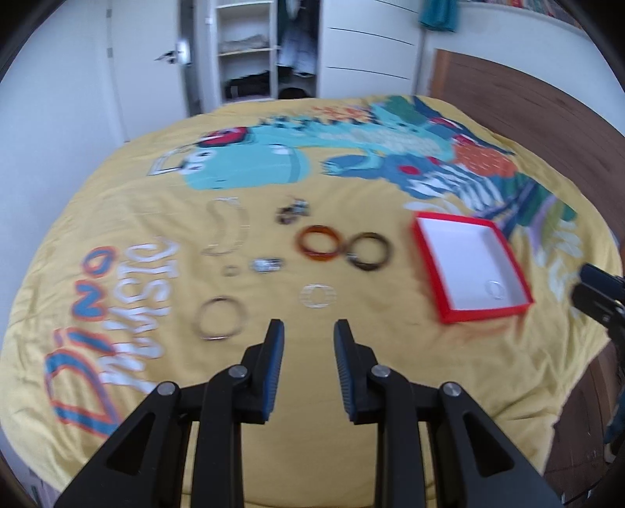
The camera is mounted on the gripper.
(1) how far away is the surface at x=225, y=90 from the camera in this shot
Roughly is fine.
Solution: 51 inches.
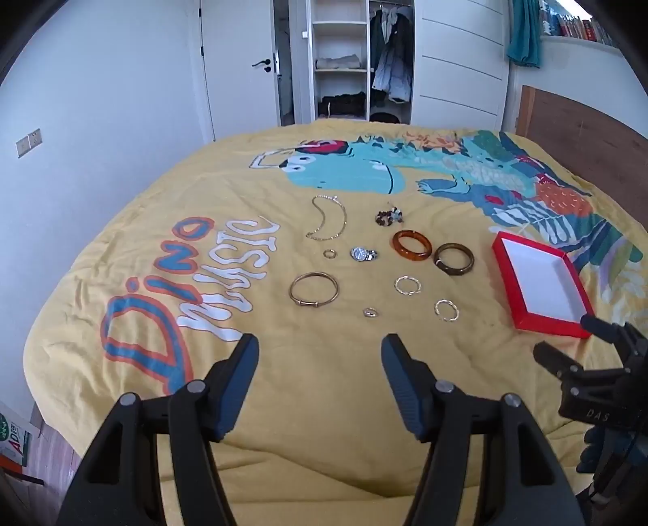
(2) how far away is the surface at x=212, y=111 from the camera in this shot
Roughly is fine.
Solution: 72 inches.
